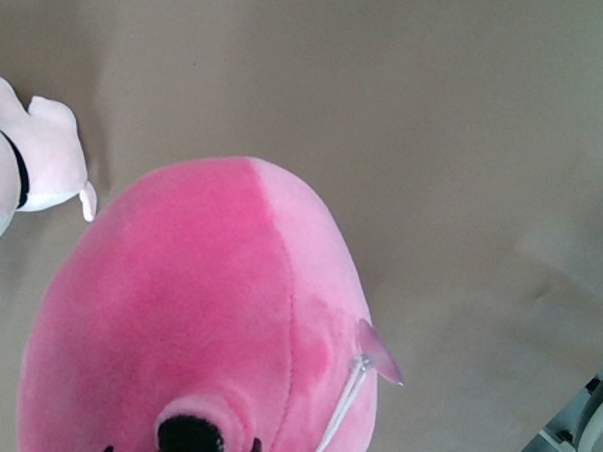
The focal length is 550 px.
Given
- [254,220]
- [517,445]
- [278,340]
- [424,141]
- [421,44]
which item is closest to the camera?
[278,340]

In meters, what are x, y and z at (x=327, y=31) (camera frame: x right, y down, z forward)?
(0.021, -0.165, 0.483)

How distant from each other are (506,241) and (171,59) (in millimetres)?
399

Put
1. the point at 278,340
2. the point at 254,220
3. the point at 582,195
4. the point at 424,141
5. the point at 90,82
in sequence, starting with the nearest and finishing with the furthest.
the point at 278,340
the point at 254,220
the point at 90,82
the point at 424,141
the point at 582,195

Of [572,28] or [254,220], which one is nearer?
[254,220]

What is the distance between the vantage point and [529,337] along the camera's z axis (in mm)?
688

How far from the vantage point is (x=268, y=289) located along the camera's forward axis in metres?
0.177

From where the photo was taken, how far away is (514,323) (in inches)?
26.47

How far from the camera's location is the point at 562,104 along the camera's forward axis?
561mm

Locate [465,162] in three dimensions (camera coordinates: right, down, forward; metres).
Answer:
(0.161, -0.062, 0.566)

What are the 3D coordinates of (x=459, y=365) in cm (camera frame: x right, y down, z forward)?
(19.5, 17.4, 68.6)

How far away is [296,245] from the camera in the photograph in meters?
0.192

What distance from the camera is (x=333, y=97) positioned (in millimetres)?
509

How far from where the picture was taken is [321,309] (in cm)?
18.6

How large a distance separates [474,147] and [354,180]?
12.2 cm

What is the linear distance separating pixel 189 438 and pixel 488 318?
1.929 feet

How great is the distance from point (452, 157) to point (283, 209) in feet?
1.294

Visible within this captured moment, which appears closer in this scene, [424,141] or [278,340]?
[278,340]

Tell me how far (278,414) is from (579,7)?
1.653 ft

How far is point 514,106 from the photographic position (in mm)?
551

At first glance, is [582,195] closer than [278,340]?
No

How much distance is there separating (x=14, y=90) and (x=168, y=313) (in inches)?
14.51

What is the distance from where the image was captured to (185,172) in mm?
211
